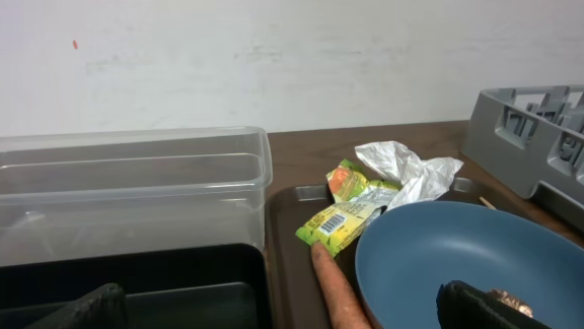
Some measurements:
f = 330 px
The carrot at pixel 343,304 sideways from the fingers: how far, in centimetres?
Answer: 4.7cm right
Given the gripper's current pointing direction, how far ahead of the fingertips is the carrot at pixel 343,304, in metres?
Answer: Approximately 0.119m
